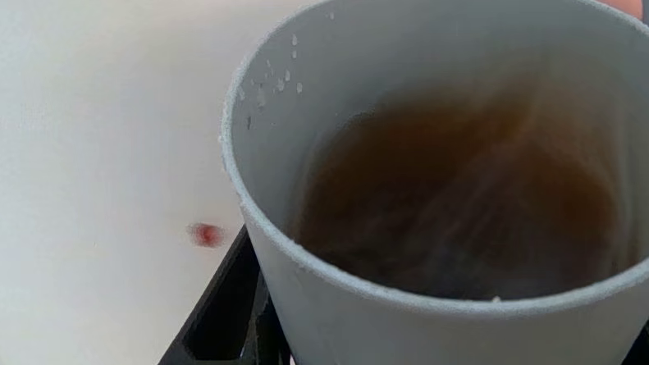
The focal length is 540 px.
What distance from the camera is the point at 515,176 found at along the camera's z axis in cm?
11.4

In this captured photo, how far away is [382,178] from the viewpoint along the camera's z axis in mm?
122

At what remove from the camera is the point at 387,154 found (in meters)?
0.121

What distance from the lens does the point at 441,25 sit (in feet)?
0.337

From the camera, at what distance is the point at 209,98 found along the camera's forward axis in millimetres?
166

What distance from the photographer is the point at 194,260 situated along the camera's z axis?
19.1cm
